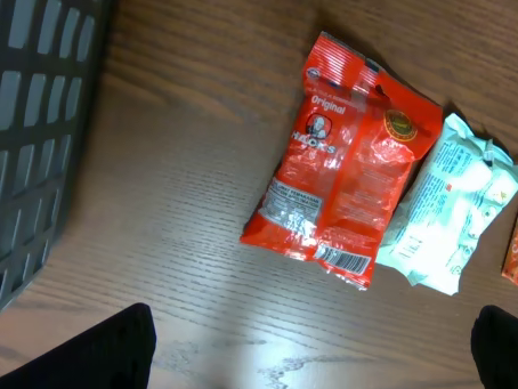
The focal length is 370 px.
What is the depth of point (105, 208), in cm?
29.3
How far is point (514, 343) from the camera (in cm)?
7.7
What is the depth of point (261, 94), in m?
0.282
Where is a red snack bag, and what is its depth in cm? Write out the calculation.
Location: (341, 160)
Edge pixels: (309, 260), (383, 69)
Apparent size = sqrt((383 - 309)^2 + (260 - 69)^2) = 205 px
Physical size ≈ 15.2 cm
Depth = focal length * physical size / apparent size = 370 * 15.2 / 205 = 27.4 cm
